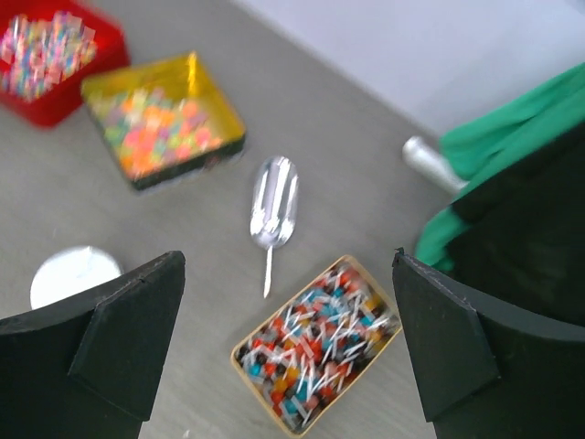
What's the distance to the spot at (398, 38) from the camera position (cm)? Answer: Approximately 56.8cm
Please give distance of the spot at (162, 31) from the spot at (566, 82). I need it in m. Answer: Approximately 0.594m
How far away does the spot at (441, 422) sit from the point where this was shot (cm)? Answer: Approximately 10.2cm
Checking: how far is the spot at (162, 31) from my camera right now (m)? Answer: Approximately 0.613m
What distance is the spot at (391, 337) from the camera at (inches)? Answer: Approximately 18.1in
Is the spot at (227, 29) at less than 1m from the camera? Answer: Yes
